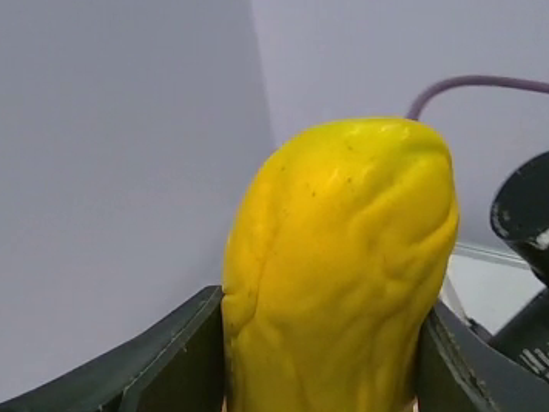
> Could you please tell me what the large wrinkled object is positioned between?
It is between the two dark fingers of the gripper.
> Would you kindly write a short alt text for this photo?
A close-up of a smooth-skinned, wrinkled yellow object between dark gripper fingers, with a pale wall behind it.
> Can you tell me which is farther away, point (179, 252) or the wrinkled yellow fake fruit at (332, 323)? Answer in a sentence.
Comparing point (179, 252) with the wrinkled yellow fake fruit at (332, 323), the object at greater depth is point (179, 252).
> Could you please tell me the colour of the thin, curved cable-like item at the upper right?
It is a muted purple colour.
